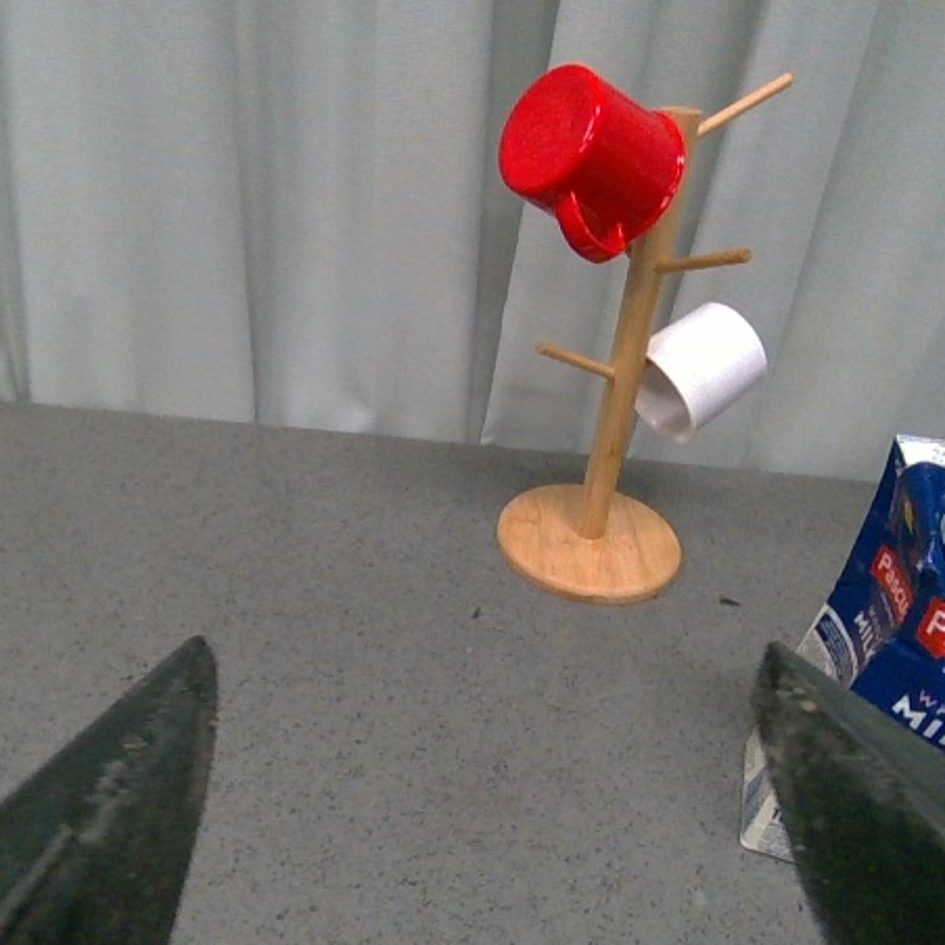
My camera shows the red cup at x=594, y=157; should I move up or down in this frame to point straight at it?
=> up
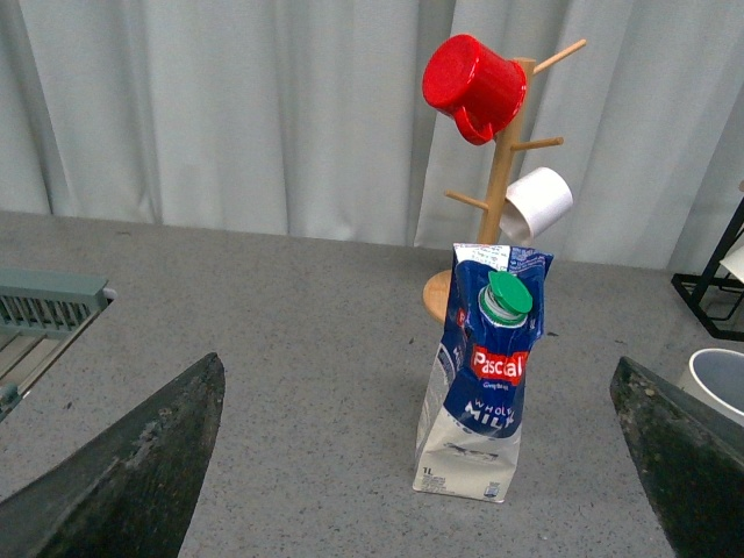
My camera shows the red cup at x=473, y=86; should I move up or down in this frame to point straight at it?
=> up
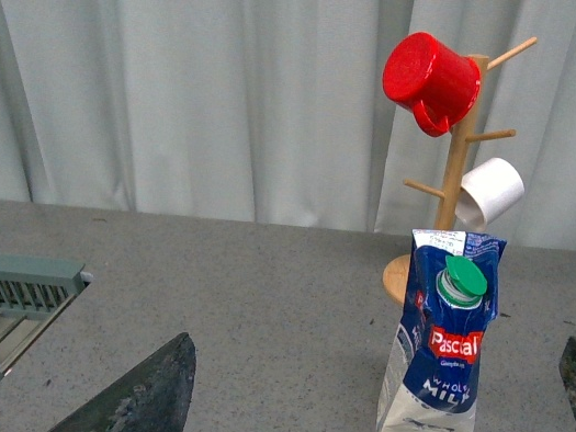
My camera shows the red cup at x=436, y=82; should I move up or down in this frame to point straight at it?
=> up
